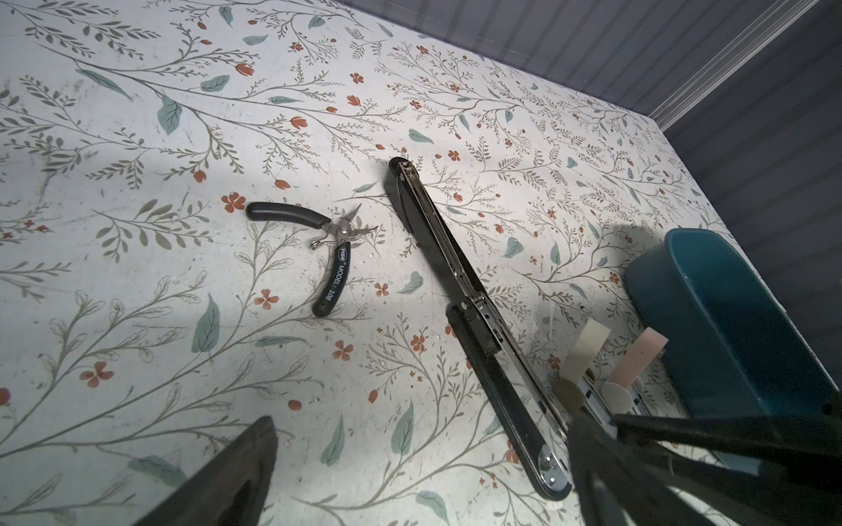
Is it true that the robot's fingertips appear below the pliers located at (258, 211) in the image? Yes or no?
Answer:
yes
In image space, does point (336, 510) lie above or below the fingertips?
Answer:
below
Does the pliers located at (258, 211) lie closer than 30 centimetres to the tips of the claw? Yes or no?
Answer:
yes
